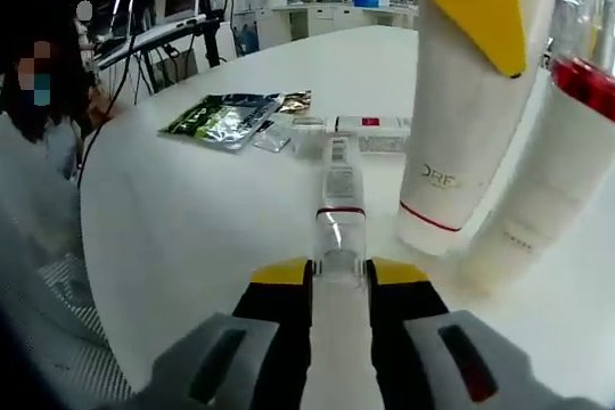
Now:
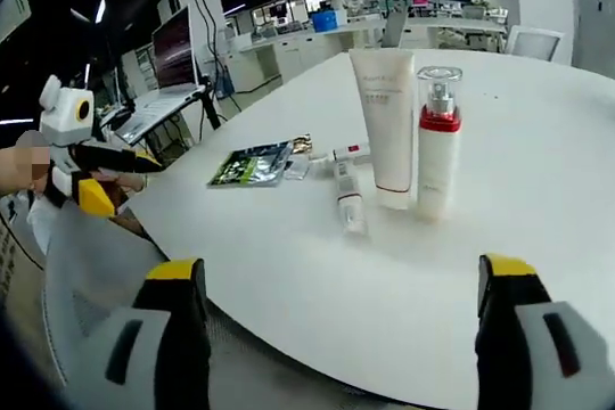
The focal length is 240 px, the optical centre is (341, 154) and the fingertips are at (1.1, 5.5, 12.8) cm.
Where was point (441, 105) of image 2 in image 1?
[608, 50]
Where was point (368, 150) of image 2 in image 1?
[405, 131]
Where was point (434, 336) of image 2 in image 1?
out of view
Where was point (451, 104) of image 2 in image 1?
out of view
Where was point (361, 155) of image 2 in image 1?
[384, 136]
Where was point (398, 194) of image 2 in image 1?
[438, 229]
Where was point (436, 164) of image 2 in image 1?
[564, 196]
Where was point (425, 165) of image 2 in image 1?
[532, 191]
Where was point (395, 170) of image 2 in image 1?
[454, 184]
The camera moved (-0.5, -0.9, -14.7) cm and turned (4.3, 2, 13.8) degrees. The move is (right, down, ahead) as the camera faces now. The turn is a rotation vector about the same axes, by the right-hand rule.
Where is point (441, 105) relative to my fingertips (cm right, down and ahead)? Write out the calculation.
Match in image 1: (608, 50)
Lens distortion: too large to triangulate
Depth ≈ 18.6 cm
Right of the camera ≈ 8.4 cm
Down from the camera ≈ -4.1 cm
Offset = (right, down, depth) - fingertips = (8.4, -4.1, 18.6) - (1.1, 5.5, 12.8) = (7.3, -9.6, 5.8) cm
If I closed now, would that point be between the fingertips? no
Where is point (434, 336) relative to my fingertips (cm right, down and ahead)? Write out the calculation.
Match in image 1: out of view, so can't triangulate
Depth ≈ 14.8 cm
Right of the camera ≈ 7.9 cm
Down from the camera ≈ 15.5 cm
Offset = (right, down, depth) - fingertips = (7.9, 15.5, 14.8) - (1.1, 5.5, 12.8) = (6.8, 10.0, 2.0) cm
If I closed now, would that point be between the fingertips? no
